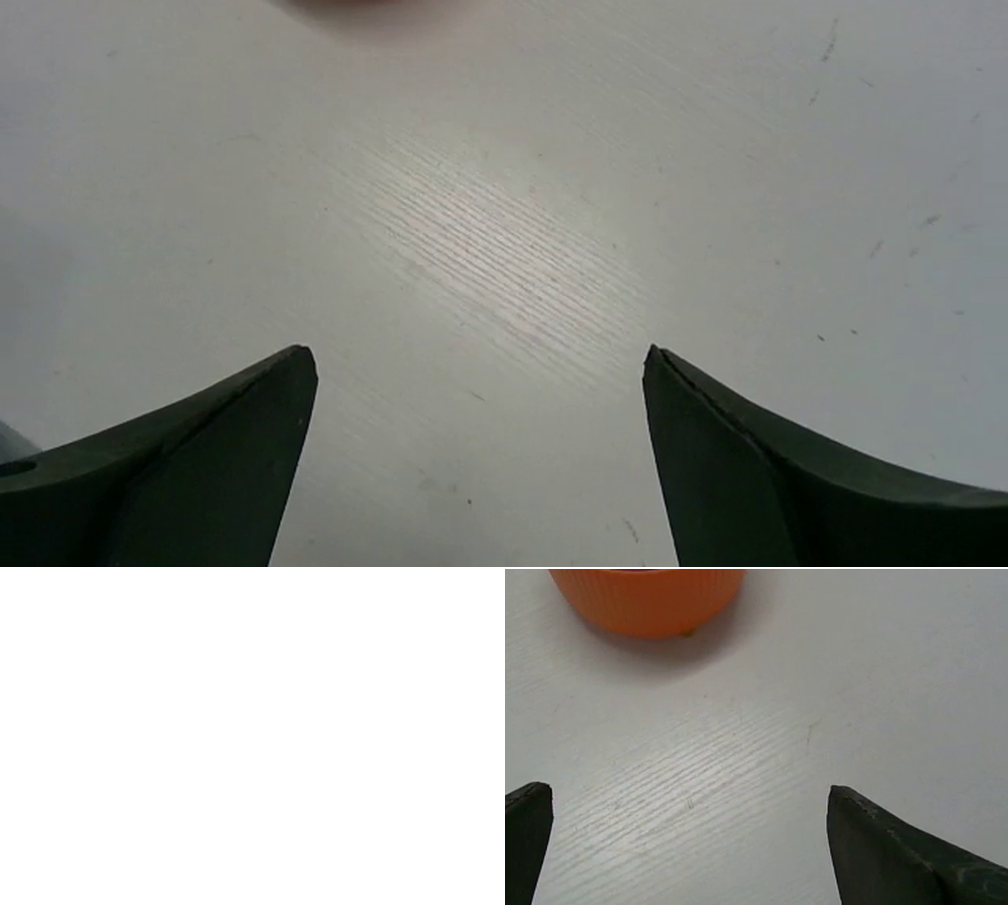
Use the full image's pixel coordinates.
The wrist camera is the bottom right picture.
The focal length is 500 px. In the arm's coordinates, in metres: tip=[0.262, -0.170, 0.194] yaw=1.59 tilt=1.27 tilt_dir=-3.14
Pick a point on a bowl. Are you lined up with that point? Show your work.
Bowl: at (643, 592)
Spot straight below the gripper: (687, 870)
Gap right in the image ~ -0.028 m
Gap up in the image ~ 0.154 m
Image right, in the arm's axes = (cos(yaw), sin(yaw)) = (cos(1.59), sin(1.59)) = (-0.019, 1.000)
Image up, in the arm's axes = (-sin(yaw), cos(yaw)) = (-1.000, -0.019)
Move = gap right * image right + gap up * image up = -0.028 * (-0.019, 1.000) + 0.154 * (-1.000, -0.019) = (-0.153, -0.031) m
New position = tip + move = (0.262, -0.170) + (-0.153, -0.031) = (0.109, -0.201) m
Distance to move = sqrt((-0.153)**2 + (-0.031)**2) = 0.156 m
Lined up (within 0.02 m)? 0.156 >= 0.02, so no
